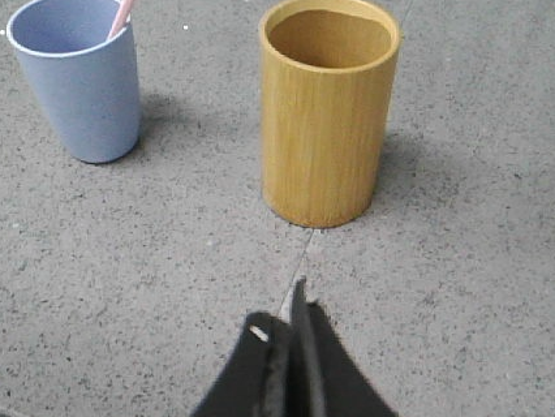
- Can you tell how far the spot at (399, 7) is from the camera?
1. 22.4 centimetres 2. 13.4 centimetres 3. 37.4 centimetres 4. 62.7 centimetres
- 4. 62.7 centimetres
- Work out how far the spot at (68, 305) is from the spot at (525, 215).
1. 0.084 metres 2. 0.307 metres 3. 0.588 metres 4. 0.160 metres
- 2. 0.307 metres
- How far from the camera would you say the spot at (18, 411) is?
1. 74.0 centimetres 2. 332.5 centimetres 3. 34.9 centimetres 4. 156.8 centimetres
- 3. 34.9 centimetres
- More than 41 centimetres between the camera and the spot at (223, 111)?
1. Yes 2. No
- 1. Yes
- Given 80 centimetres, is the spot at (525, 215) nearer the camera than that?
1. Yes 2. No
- 1. Yes
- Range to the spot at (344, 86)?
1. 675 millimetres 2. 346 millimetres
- 2. 346 millimetres
